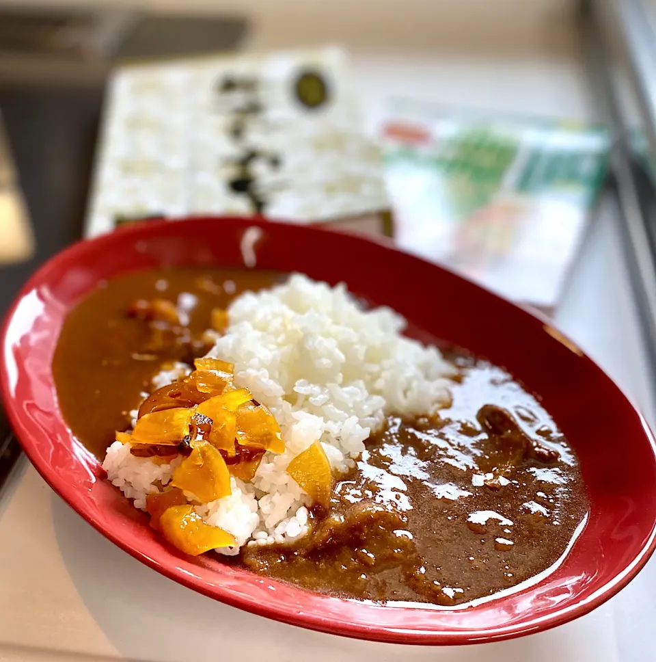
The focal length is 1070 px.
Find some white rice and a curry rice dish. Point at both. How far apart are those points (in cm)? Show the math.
White rice: at (303, 394), depth ≈ 40.6 cm
Curry rice dish: at (316, 436), depth ≈ 38.6 cm
Difference in the image plane ≈ 1.5 cm
Depth difference = 40.6 − 38.6 = 2.0 cm
Straight-line distance = √(difference in the image plane² + depth difference²) = √(1.5² + 2.0²) = 2.5 cm
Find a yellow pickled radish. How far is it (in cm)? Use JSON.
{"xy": [192, 531], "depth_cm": 35.7}
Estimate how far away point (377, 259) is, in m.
0.483
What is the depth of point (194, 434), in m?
0.367
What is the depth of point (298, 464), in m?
0.380
